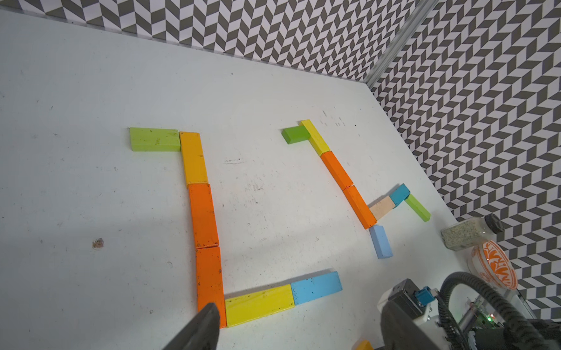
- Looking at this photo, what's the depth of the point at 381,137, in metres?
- 0.672 m.
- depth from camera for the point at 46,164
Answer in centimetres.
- 26.3 cm.
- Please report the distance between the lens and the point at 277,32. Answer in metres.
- 0.549 m.
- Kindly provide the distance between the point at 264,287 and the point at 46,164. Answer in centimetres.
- 30.0 cm.
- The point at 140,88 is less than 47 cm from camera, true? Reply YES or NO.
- YES.
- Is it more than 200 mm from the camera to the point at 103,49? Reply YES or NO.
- YES.
